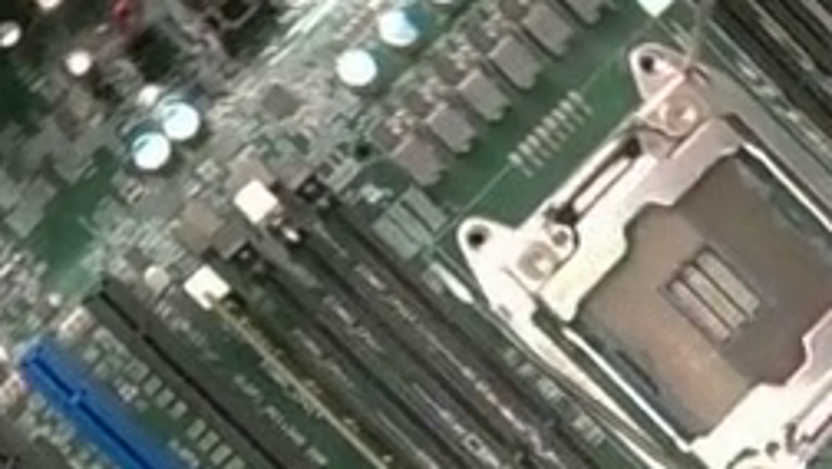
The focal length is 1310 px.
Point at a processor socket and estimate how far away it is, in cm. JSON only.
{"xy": [698, 282], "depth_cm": 29.6}
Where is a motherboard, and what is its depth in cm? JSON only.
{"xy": [414, 325], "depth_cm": 29.6}
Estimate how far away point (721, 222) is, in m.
0.296
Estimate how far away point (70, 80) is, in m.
0.290
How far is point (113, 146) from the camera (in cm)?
29.2
